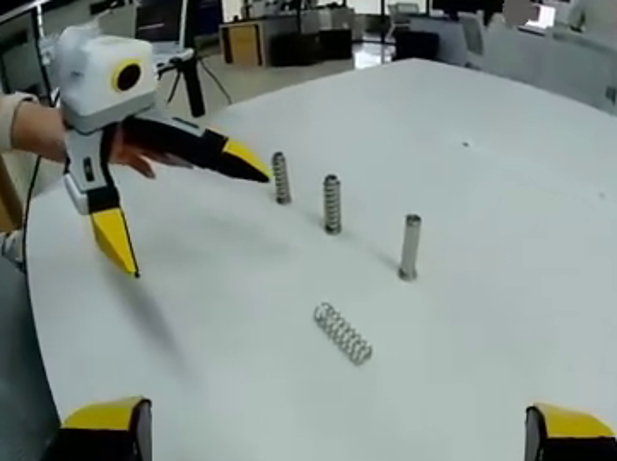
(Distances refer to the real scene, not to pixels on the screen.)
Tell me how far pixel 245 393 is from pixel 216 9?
6.251 meters

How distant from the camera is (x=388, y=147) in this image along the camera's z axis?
0.506 meters

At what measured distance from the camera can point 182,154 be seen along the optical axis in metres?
0.303

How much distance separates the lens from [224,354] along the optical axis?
0.247 meters

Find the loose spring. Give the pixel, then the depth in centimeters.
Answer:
(346, 333), 24.3 centimeters

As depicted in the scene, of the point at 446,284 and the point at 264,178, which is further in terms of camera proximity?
the point at 264,178

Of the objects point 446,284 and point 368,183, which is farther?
point 368,183

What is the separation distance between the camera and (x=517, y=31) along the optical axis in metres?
0.930

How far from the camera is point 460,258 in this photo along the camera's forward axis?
306mm

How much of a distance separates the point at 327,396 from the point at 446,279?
14.4cm

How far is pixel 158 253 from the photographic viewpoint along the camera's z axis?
35.0 cm

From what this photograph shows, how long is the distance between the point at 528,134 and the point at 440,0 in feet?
16.414

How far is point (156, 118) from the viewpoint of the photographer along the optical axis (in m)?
0.286

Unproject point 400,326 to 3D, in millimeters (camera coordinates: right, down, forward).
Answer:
(67, 70, 252)

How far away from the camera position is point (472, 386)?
0.204 metres

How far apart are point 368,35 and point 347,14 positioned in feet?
1.582

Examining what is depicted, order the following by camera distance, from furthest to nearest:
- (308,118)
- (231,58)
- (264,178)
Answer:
1. (231,58)
2. (308,118)
3. (264,178)

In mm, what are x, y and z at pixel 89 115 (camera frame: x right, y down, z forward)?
(-164, -88, 226)
